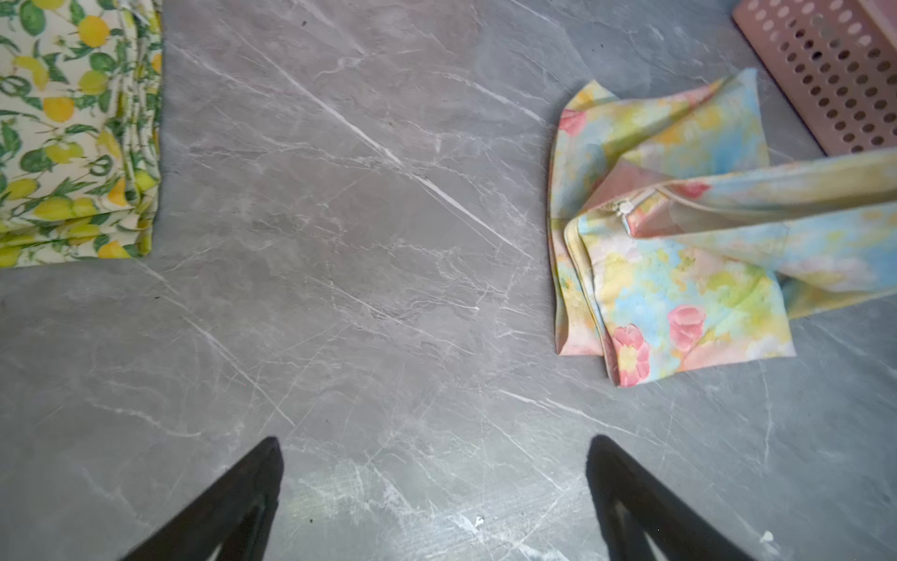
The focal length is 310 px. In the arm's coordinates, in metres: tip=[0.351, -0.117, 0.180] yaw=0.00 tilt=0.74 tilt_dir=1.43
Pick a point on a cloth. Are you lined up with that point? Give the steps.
Cloth: at (658, 178)
Spot straight below the gripper: (412, 399)
Gap right in the image ≈ 0.196 m
Gap up in the image ≈ 0.165 m
Image right, in the arm's axes = (cos(yaw), sin(yaw)) = (cos(0.00), sin(0.00)) = (1.000, 0.000)
Image up, in the arm's axes = (-sin(yaw), cos(yaw)) = (0.000, 1.000)
Move = gap right × image right + gap up × image up = 0.196 × (1.000, 0.000) + 0.165 × (0.000, 1.000) = (0.196, 0.165) m
Goal = tip + move = (0.351, -0.117) + (0.196, 0.165) = (0.547, 0.048) m
Length of the move = √(0.196² + 0.165²) = 0.256 m
Lined up (within 0.02 m)? 0.256 ≥ 0.02, so no
